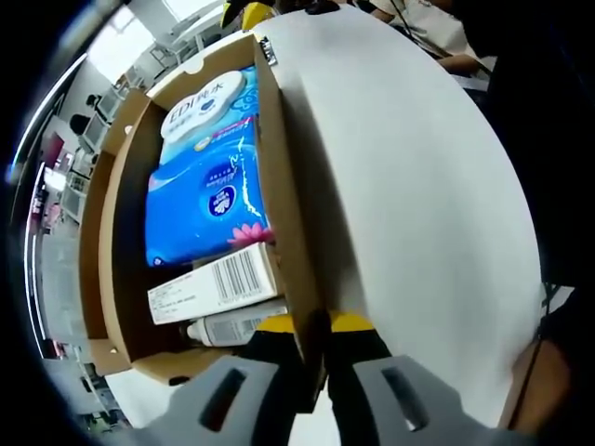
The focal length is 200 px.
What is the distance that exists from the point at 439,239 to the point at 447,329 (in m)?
0.08

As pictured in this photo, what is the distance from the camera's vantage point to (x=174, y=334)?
5.26 inches

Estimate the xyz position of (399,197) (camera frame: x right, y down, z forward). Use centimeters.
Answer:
(7.7, -2.4, 15.7)

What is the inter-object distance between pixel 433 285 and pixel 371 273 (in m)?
0.06

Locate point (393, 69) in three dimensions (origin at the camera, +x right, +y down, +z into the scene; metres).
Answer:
(0.115, -0.215, 0.189)

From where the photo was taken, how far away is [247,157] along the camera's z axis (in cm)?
12.2

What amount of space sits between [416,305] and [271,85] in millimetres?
239

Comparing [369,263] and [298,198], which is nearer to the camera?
[369,263]

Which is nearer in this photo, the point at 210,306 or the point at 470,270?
the point at 210,306

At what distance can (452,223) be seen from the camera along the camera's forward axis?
0.14 m

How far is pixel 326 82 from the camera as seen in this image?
200mm

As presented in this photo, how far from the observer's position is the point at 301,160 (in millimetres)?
181

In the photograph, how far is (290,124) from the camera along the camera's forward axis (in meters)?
0.19

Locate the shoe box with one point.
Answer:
(290,251)

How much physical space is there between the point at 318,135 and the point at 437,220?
0.458 feet

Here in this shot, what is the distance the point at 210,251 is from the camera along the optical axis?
0.12 metres

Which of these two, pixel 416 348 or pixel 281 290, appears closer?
pixel 281 290

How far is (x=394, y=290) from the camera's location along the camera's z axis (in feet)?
0.47
